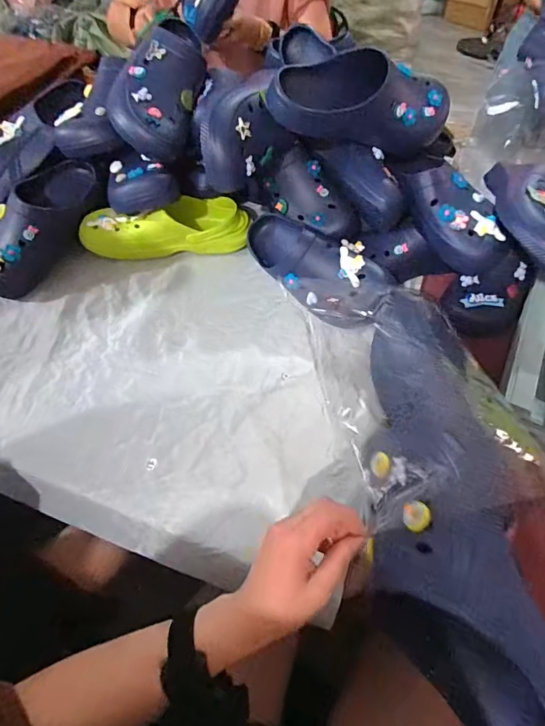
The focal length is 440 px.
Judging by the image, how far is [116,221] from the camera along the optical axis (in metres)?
0.736

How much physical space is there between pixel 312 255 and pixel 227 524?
371 millimetres

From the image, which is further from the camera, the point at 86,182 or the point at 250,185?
the point at 250,185

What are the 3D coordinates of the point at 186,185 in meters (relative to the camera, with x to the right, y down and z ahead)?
(-0.155, -0.321, 0.777)

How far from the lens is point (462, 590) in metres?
0.364

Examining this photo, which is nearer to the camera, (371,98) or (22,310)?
(371,98)

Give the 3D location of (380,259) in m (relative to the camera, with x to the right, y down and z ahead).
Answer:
(0.178, -0.172, 0.704)

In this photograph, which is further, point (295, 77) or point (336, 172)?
point (336, 172)

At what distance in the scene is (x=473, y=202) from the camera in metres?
0.636

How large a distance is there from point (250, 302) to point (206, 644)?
1.566ft

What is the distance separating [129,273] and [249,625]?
0.597 metres

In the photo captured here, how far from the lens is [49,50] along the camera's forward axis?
3.753ft

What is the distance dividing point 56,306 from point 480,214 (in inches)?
26.68

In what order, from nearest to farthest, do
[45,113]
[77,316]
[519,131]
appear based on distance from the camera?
[77,316] < [45,113] < [519,131]

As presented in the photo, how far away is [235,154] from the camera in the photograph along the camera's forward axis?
625 mm

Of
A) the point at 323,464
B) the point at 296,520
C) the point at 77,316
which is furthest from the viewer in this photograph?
the point at 77,316

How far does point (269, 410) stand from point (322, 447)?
0.292 ft

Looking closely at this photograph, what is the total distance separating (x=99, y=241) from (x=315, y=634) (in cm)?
66.2

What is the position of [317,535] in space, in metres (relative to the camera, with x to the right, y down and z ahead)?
(0.038, 0.144, 0.380)

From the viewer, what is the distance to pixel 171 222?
723 millimetres

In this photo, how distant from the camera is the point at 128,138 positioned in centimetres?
66.6

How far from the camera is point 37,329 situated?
0.686m

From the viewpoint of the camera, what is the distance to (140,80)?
0.654 m
